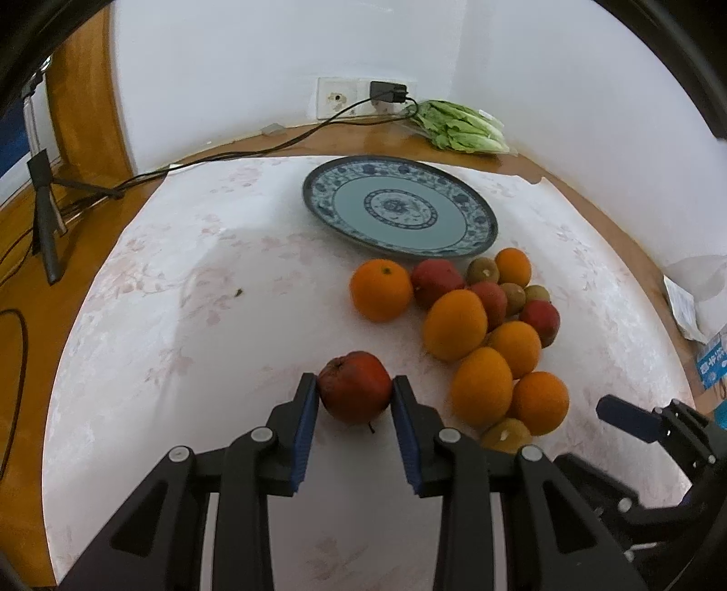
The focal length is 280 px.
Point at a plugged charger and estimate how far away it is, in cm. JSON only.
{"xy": [386, 92], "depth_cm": 38.1}
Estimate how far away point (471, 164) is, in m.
0.374
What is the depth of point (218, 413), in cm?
12.1
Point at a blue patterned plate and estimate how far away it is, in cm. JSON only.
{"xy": [472, 204], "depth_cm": 24.7}
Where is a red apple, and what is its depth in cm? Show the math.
Pixel: (357, 400)
Opposite edges: (329, 361), (381, 413)
Apparent span = sqrt((381 - 329)^2 + (413 - 361)^2) = 74 px
Real span: about 3.0 cm
Distance from the camera = focal length * real span / apparent span = 280 * 3.0 / 74 = 11.4 cm
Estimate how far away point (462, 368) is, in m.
0.126
